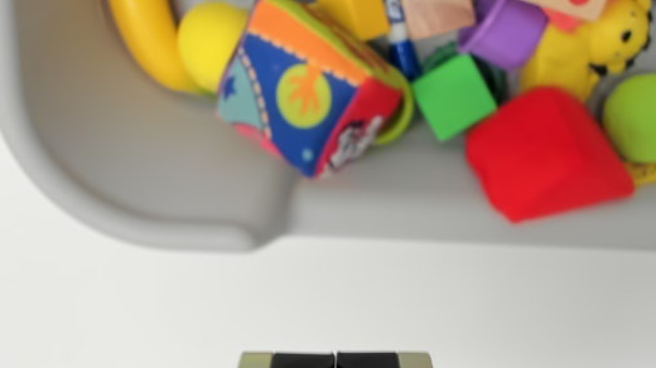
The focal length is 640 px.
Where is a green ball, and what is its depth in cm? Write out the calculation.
Position in the image: (651, 114)
Endpoints: (651, 74), (651, 161)
Span in pixels = 161 − 74 = 87 px
Actual span ≈ 5.8 cm
Depth = focal length × actual span / span in pixels = 640 × 5.8 / 87 = 42.7 cm
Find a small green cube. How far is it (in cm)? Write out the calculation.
Position in the image: (453, 95)
Endpoints: (424, 114), (484, 79)
Span in pixels = √((484 − 424)² + (114 − 79)²) = 69 px
Actual span ≈ 4.6 cm
Depth = focal length × actual span / span in pixels = 640 × 4.6 / 69 = 42.7 cm
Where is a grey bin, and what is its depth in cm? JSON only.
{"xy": [133, 156], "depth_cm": 40.3}
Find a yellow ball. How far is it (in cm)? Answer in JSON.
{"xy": [212, 28], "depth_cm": 39.8}
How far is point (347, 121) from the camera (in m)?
0.354
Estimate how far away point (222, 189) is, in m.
0.408
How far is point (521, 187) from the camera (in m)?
0.409
